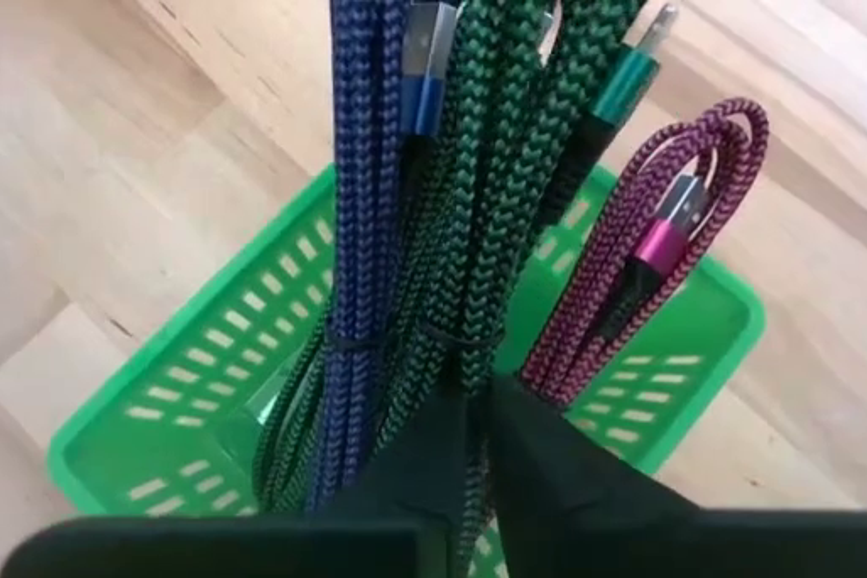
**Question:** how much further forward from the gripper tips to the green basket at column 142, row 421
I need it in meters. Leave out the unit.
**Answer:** 0.030

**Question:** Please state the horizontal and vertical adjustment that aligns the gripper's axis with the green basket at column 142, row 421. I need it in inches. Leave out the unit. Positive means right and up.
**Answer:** (-3.4, -0.9)

